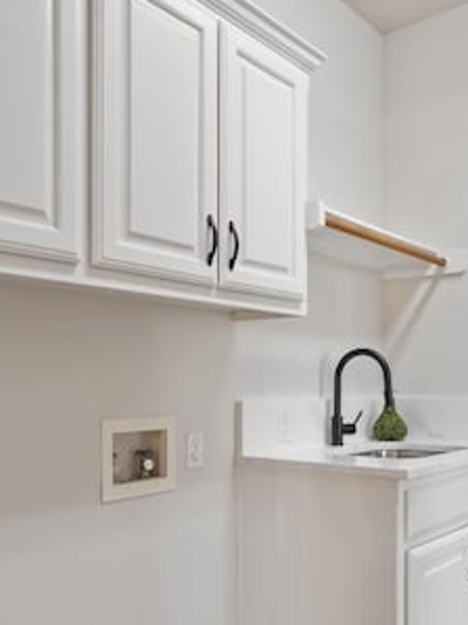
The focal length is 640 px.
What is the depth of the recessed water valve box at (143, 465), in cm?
180.4
